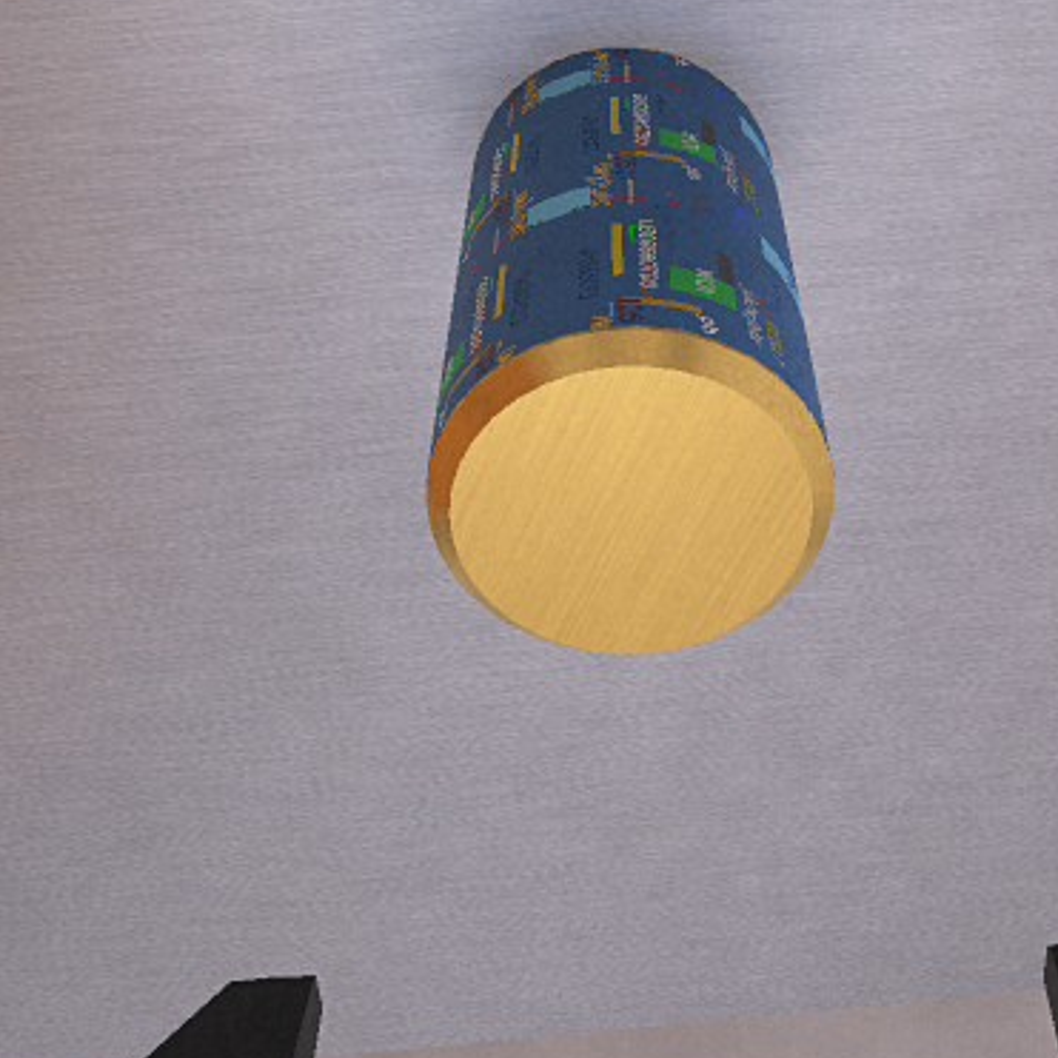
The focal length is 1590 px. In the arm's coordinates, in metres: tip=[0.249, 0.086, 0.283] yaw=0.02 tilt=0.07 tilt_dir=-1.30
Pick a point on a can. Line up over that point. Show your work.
Can: at (625, 366)
Going straight down, the gripper lands at: (636, 10)
Offset right in the image ≈ -0.004 m
Offset up in the image ≈ -0.010 m
Image right, in the arm's axes = (cos(yaw), sin(yaw)) = (cos(0.02), sin(0.02)) = (1.000, 0.020)
Image up, in the arm's axes = (-sin(yaw), cos(yaw)) = (-0.020, 1.000)
Move = offset right × image right + offset up × image up = -0.004 × (1.000, 0.020) + (-0.010) × (-0.020, 1.000) = (-0.004, -0.010) m
Target = tip + move = (0.249, 0.086) + (-0.004, -0.010) = (0.245, 0.076) m
Distance to move = √((-0.004)² + (-0.010)²) = 0.011 m
Lined up before moving (within 0.02 m)? 0.011 < 0.02, so yes
